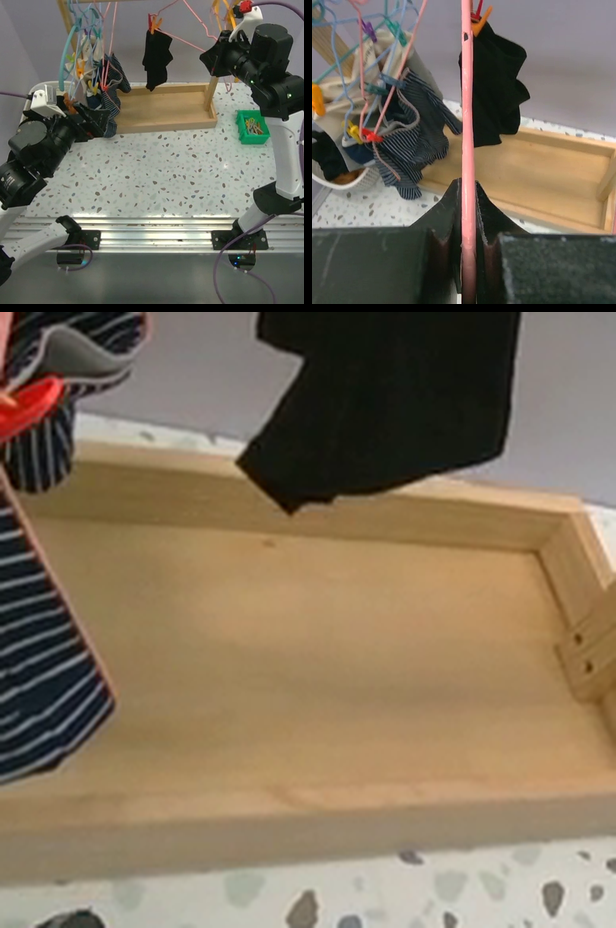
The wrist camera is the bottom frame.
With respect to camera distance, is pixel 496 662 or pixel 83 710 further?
pixel 496 662

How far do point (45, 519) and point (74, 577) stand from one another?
0.134 feet

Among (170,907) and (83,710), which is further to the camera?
(170,907)

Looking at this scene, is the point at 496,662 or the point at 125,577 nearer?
the point at 125,577

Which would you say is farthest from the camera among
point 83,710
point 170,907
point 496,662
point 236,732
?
point 496,662

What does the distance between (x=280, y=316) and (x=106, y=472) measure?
227 mm

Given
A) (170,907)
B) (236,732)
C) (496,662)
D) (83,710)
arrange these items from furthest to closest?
(496,662)
(236,732)
(170,907)
(83,710)

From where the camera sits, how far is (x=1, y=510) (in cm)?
35.8

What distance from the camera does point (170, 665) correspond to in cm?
70.2

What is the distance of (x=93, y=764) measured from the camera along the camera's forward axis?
2.122 feet

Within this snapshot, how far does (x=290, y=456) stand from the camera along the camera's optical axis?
0.555m

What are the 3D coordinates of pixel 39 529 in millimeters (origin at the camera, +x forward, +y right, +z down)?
(729, -144, -48)

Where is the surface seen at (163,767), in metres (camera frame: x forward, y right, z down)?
(0.660, -0.072, 0.077)

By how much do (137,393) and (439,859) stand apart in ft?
1.129

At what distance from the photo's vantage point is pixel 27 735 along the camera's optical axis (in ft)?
1.270

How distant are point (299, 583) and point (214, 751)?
0.143m

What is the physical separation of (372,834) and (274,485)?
0.662 ft

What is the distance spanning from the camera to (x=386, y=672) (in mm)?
757

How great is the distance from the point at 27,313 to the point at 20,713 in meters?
0.119

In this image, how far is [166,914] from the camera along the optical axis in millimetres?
615

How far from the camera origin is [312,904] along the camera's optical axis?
0.646 metres

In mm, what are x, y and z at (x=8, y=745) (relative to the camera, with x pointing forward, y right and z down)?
(388, -87, 38)

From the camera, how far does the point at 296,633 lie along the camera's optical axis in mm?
751
